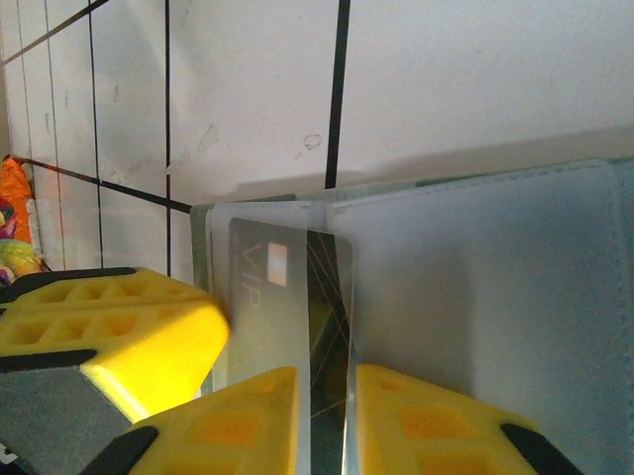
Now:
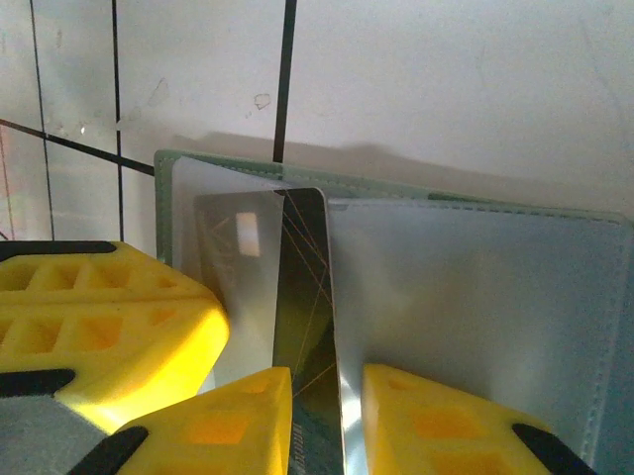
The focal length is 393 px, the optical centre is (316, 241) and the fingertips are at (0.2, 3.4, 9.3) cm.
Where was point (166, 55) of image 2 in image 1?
[216, 104]
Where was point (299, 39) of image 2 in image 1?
[349, 80]
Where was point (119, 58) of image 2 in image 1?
[170, 109]
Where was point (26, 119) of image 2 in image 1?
[82, 167]
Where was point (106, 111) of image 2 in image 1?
[157, 157]
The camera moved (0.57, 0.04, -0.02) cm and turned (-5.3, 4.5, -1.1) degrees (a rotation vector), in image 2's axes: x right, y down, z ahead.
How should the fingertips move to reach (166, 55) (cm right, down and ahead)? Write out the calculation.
In image 1: (216, 104)
Lens distortion: small
Corrected for the turn = (216, 104) rotated by (5.3, -4.5, 1.1) degrees = (181, 55)
Shift in x = 181 - 166 = 15 px
Pixels from centre = 181 - 316 = -135 px
Depth = (focal length * move right - pixels from centre * move ahead) / shift = (393 * 0.57 - (-135) * (-0.02)) / 15 = (224.01 - 2.7) / 15 = 221.31 / 15 = 14.8 cm
Right of the camera = (x - centre x) * depth / focal length = (166 - 316) * 14.8 / 393 = -5.6 cm
Down from the camera = (y - centre y) * depth / focal length = (55 - 241) * 14.8 / 393 = -7.0 cm
Offset = (right, down, depth) - fingertips = (-5.6, -7.0, 14.8) - (0.2, 3.4, 9.3) = (-5.8, -10.4, 5.5) cm
Between the fingers? no
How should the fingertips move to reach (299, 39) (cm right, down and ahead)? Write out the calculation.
In image 1: (349, 80)
Lens distortion: small
Corrected for the turn = (349, 80) rotated by (5.3, -4.5, 1.1) degrees = (322, 37)
Shift in x = 322 - 299 = 23 px
Pixels from centre = 322 - 316 = 6 px
Depth = (focal length * move right - pixels from centre * move ahead) / shift = (393 * 0.57 - 6 * (-0.02)) / 23 = (224.01 - (-0.12)) / 23 = 224.13 / 23 = 9.7 cm
Right of the camera = (x - centre x) * depth / focal length = (299 - 316) * 9.7 / 393 = -0.4 cm
Down from the camera = (y - centre y) * depth / focal length = (39 - 241) * 9.7 / 393 = -5.0 cm
Offset = (right, down, depth) - fingertips = (-0.4, -5.0, 9.7) - (0.2, 3.4, 9.3) = (-0.6, -8.4, 0.4) cm
Between the fingers? no
